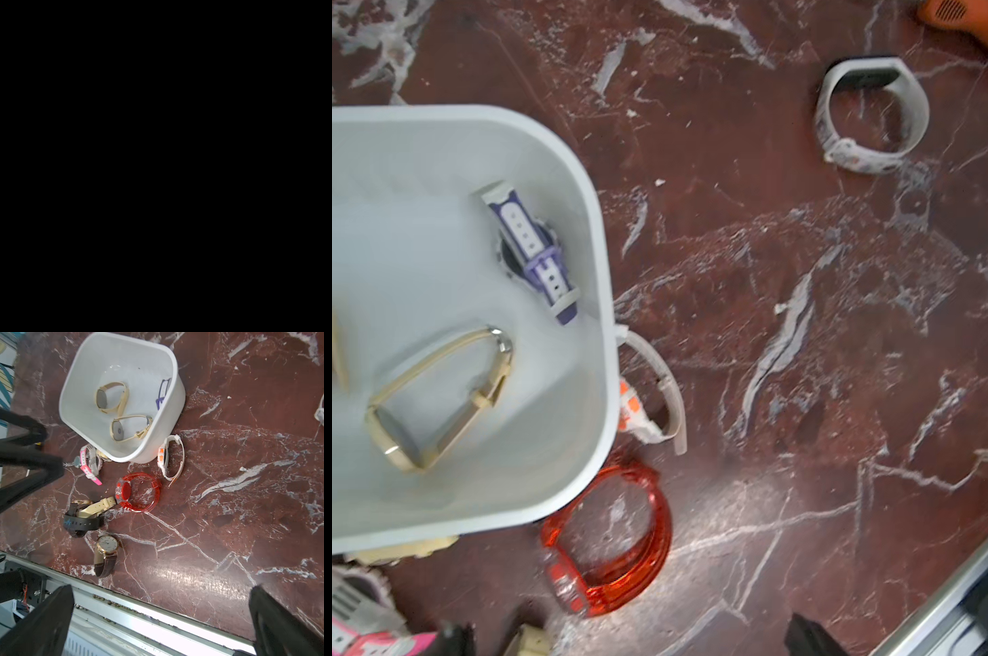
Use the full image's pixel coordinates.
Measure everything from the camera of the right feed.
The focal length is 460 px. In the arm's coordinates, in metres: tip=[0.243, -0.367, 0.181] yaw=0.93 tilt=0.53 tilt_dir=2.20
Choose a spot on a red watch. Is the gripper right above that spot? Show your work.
Red watch: at (607, 536)
Going straight down, the gripper lands at: (579, 491)
Error right in the image ≈ 0.017 m
Error up in the image ≈ -0.025 m
Image right, in the arm's axes = (cos(yaw), sin(yaw)) = (cos(0.93), sin(0.93)) = (0.598, 0.802)
Image up, in the arm's axes = (-sin(yaw), cos(yaw)) = (-0.802, 0.598)
Move = error right × image right + error up × image up = 0.017 × (0.598, 0.802) + (-0.025) × (-0.802, 0.598) = (0.030, -0.001) m
Goal = tip + move = (0.243, -0.367) + (0.030, -0.001) = (0.273, -0.368) m
Distance to move = √(0.030² + (-0.001)²) = 0.030 m
Lined up (within 0.02 m)? 0.030 ≥ 0.02, so no
